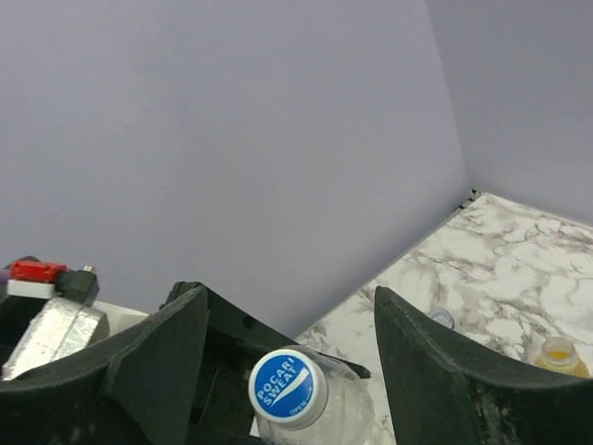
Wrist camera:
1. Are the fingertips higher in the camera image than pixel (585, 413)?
yes
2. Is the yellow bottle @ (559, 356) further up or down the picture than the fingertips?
down
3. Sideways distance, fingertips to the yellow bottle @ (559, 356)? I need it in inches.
right 9.6 in
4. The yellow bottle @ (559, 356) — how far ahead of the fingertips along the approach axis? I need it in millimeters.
75 mm
